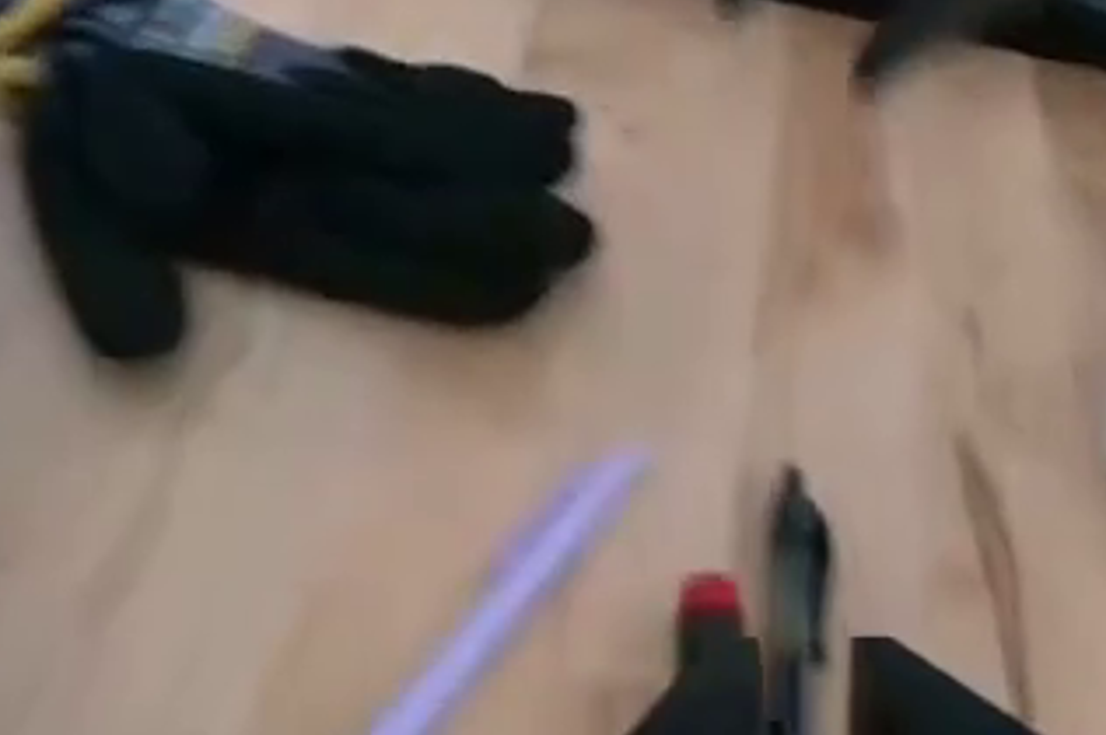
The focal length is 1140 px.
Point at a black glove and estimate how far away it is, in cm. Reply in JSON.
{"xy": [344, 173], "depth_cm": 29.1}
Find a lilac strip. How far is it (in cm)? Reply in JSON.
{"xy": [586, 505], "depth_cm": 26.4}
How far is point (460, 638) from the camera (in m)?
0.236
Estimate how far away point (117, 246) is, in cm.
26.8
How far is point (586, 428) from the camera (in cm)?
28.2
